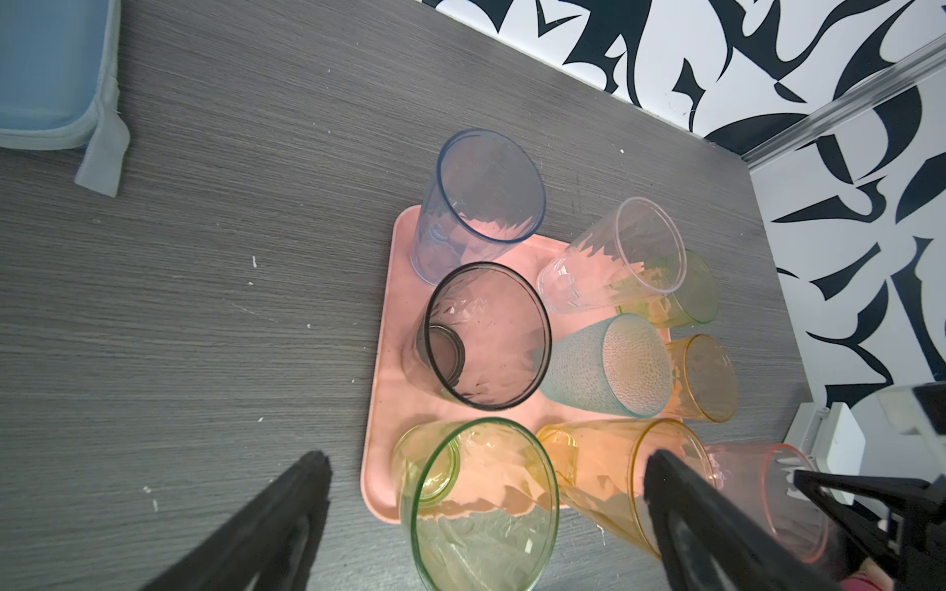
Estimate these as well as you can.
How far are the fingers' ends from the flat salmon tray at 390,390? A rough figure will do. 9 in
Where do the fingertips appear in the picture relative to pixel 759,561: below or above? above
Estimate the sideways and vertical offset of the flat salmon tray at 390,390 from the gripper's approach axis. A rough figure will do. 3 in left; 5 in down
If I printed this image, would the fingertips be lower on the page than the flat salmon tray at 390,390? yes
